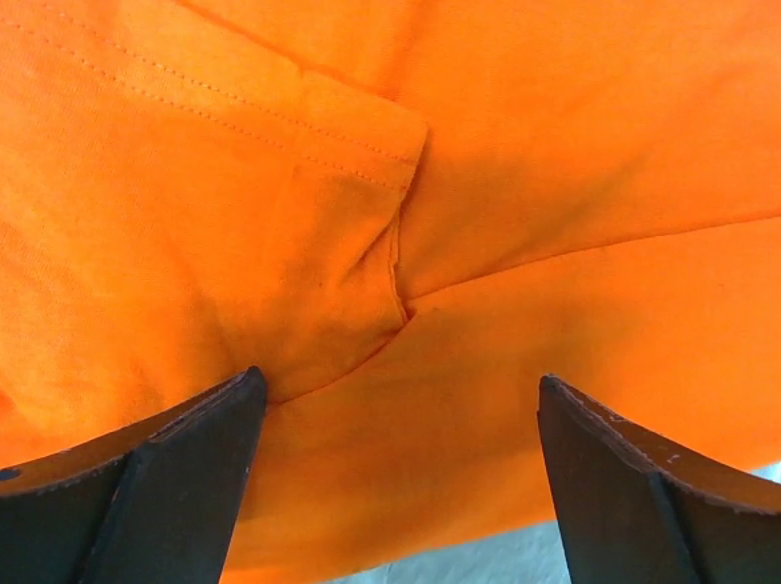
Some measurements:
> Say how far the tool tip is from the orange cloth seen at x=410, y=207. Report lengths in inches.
2.0 inches
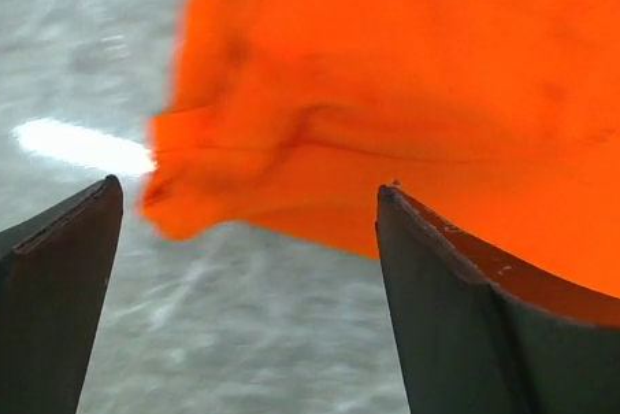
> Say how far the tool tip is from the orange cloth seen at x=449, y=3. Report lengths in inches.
6.3 inches
